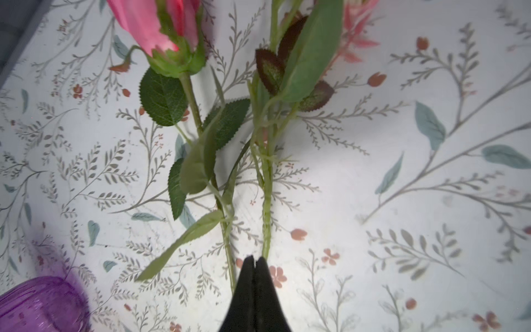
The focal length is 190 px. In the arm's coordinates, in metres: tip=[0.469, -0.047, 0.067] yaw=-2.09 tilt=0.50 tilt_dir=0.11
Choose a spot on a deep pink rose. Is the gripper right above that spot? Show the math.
Deep pink rose: pixel (135, 13)
Where the gripper would land: (274, 225)
Error right in the picture ≈ -0.072 m
Error up in the picture ≈ 0.130 m
Picture right, in the arm's axes = (cos(yaw), sin(yaw)) = (cos(-2.09), sin(-2.09)) = (-0.496, -0.868)
Picture up, in the arm's axes = (-sin(yaw), cos(yaw)) = (0.868, -0.496)
Move = error right × picture right + error up × picture up = -0.072 × (-0.496, -0.868) + 0.130 × (0.868, -0.496) = (0.149, -0.002) m
New position = tip + move = (0.469, -0.047) + (0.149, -0.002) = (0.618, -0.049) m
Distance to move = √(0.149² + (-0.002)²) = 0.149 m
Lined up (within 0.02 m)? 0.149 ≥ 0.02, so no
